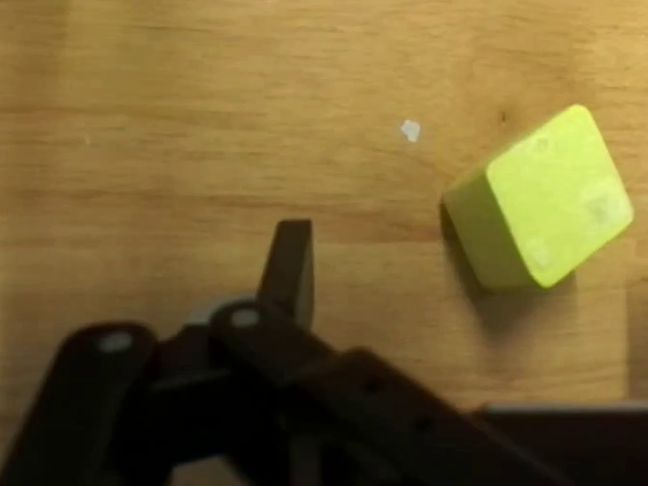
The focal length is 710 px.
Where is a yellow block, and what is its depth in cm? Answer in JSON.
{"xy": [557, 194], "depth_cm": 14.6}
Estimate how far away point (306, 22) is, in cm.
17.3
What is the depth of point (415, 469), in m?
0.076
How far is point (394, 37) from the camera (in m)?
0.177
